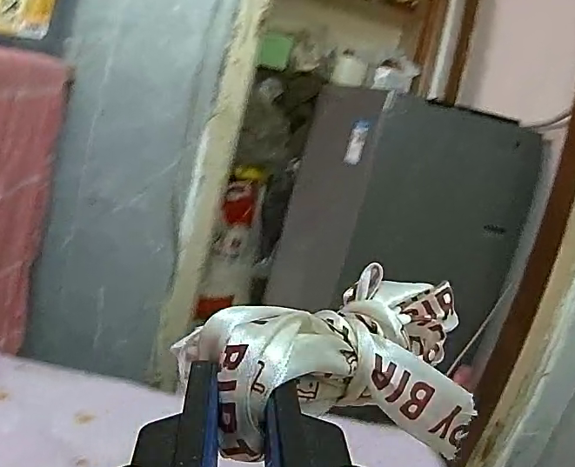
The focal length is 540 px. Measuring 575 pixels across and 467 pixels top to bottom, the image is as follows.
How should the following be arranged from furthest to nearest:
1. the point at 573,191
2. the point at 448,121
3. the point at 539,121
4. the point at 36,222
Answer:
the point at 539,121 > the point at 448,121 > the point at 573,191 > the point at 36,222

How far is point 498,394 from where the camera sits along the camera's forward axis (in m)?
1.04

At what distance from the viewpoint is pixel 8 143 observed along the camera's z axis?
0.46 metres

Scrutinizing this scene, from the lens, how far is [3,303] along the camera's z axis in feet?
1.88

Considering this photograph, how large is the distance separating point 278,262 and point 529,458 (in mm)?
937

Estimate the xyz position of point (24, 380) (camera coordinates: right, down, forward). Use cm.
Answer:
(-19.4, 11.0, 35.2)

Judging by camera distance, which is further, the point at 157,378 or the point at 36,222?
the point at 157,378

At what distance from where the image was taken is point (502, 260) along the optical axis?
52.16 inches

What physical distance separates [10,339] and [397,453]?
0.50m

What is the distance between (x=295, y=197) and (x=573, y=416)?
1.00 metres

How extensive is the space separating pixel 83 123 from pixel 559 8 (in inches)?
52.68

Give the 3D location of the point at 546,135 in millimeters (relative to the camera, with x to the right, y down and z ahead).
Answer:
(698, -261, 1295)

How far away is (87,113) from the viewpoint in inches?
27.73

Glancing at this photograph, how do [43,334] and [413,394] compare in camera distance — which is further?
[43,334]

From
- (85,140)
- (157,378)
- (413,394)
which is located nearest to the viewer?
(413,394)

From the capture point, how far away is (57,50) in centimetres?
65.5

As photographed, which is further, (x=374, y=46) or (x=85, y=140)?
(x=374, y=46)

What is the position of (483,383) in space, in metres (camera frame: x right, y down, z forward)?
(0.441, 0.328, 1.102)

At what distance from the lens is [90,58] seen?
0.68m

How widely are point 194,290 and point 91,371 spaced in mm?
220

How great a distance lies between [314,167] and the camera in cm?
149.8

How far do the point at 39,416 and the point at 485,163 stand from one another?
1172 millimetres

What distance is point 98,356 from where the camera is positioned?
0.80 metres
